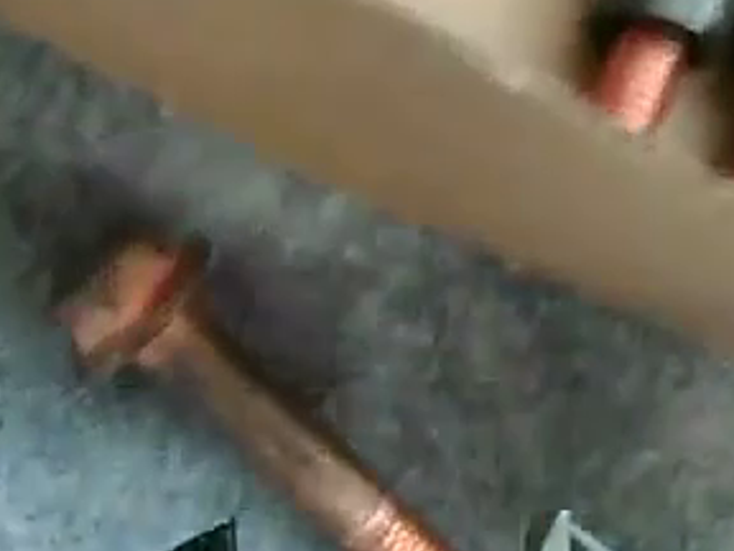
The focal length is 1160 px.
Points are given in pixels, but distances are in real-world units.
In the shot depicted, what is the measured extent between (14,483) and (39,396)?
1.0cm

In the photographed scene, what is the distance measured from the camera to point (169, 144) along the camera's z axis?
0.440 feet

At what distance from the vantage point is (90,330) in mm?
126

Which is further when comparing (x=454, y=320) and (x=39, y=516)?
(x=454, y=320)

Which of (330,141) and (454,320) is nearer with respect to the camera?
(330,141)

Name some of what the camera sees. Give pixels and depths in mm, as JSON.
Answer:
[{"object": "loose copper bolt", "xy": [273, 437], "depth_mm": 134}]

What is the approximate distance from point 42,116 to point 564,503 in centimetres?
8.5

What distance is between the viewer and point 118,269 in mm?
128

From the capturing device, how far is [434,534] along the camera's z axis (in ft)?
0.471

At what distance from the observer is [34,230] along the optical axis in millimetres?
128

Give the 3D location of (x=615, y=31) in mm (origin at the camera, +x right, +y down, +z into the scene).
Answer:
(31, -31, 154)

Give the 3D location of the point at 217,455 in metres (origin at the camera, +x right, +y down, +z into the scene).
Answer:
(-0.018, 0.022, 0.137)

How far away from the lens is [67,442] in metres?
0.130

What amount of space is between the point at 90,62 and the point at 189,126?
0.014 meters

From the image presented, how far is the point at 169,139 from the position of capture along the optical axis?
134mm

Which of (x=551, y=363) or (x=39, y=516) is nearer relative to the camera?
(x=39, y=516)

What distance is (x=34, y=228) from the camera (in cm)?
12.8

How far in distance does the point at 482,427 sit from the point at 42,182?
6.4cm
